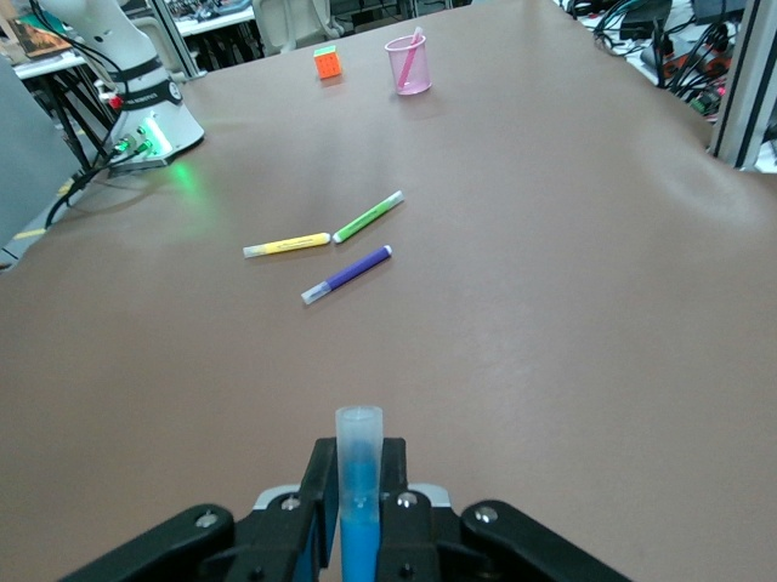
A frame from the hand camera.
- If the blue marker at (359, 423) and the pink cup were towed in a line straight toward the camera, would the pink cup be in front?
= no
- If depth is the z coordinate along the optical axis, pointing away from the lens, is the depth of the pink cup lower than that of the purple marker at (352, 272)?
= no
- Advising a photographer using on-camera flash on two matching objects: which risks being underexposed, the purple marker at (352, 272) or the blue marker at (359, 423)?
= the purple marker
